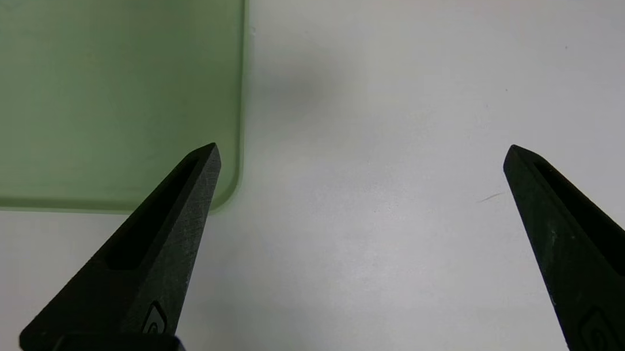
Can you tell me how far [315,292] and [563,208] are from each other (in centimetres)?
23.8

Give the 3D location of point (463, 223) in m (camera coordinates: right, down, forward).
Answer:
(0.122, 0.039, 0.297)

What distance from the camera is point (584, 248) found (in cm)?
7.2

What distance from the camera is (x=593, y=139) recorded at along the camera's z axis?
0.969ft

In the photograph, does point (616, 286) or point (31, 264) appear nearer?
point (616, 286)

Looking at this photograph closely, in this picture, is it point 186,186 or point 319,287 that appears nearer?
point 186,186

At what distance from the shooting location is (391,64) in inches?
11.17

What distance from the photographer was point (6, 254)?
285mm

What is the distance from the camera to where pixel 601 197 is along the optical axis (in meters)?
0.300

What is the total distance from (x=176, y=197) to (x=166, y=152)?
0.670 ft

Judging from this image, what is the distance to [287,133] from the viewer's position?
285 millimetres

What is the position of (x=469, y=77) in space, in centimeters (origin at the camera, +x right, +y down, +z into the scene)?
(12.3, -7.7, 28.7)

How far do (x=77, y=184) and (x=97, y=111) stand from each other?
0.185ft

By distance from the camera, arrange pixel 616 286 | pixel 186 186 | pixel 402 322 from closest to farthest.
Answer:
pixel 616 286 < pixel 186 186 < pixel 402 322

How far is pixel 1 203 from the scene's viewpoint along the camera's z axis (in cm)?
28.0

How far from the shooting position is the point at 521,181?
100 mm

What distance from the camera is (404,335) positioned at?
0.996ft

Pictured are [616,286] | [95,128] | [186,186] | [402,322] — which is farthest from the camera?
[402,322]

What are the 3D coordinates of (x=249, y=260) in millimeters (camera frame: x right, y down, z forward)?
(-49, 67, 293)

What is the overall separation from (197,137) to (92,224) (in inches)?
4.04

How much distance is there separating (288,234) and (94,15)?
212mm

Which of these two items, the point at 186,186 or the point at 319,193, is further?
the point at 319,193

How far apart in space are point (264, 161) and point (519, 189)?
20.8 centimetres
